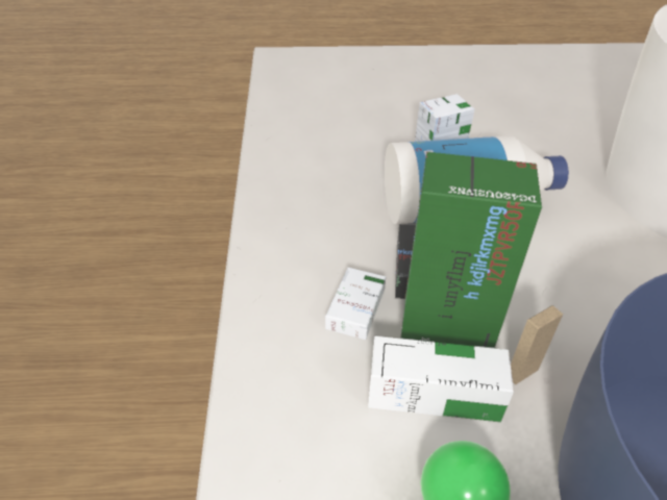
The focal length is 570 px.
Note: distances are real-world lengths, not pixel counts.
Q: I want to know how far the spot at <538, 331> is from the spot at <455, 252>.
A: Approx. 7.2 centimetres.
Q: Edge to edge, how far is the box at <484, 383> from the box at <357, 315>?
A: Approx. 2.4 centimetres.
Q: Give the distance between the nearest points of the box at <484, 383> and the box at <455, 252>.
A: Approx. 1.5 centimetres.
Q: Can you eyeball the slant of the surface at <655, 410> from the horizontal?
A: Approx. 0 deg.
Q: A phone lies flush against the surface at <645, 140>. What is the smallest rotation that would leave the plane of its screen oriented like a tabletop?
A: Approx. 86 deg.
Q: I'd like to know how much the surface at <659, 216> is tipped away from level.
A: Approx. 83 deg.
